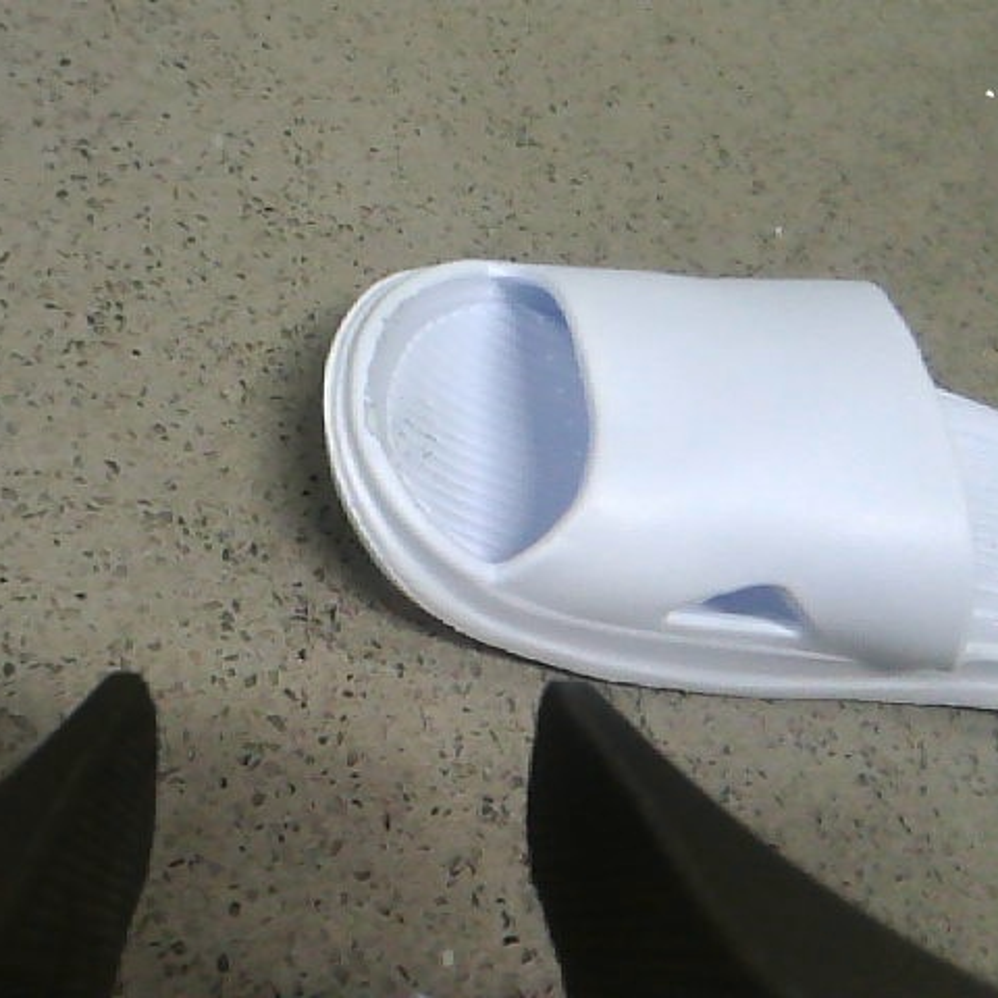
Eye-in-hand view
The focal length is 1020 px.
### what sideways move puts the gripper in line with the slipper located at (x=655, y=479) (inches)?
right by 2.3 in

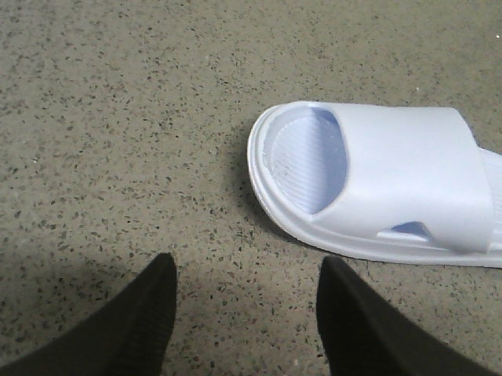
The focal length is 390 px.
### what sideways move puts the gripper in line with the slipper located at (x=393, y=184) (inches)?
right by 2.9 in

